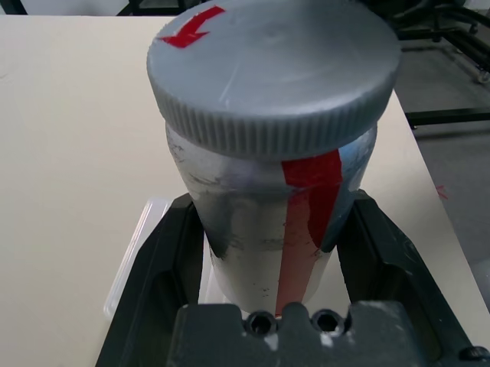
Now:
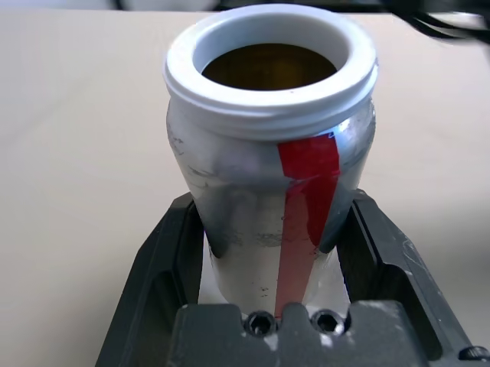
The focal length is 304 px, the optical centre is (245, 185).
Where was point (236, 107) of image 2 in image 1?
moved
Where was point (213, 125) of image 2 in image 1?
moved
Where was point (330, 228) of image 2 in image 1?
on the gripper
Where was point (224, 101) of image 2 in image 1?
moved
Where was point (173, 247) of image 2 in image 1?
on the gripper
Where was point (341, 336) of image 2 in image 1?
on the gripper
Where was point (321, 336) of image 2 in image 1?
on the gripper
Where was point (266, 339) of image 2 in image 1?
on the gripper
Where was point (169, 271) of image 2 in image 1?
on the gripper
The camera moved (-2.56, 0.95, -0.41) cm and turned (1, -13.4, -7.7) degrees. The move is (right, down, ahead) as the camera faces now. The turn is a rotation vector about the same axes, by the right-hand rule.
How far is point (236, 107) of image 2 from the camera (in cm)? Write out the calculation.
Match in image 1: it moved, so can't triangulate
Depth ≈ 6.0 cm
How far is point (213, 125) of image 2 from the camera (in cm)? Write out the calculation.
Match in image 1: it moved, so can't triangulate
Depth ≈ 6.5 cm
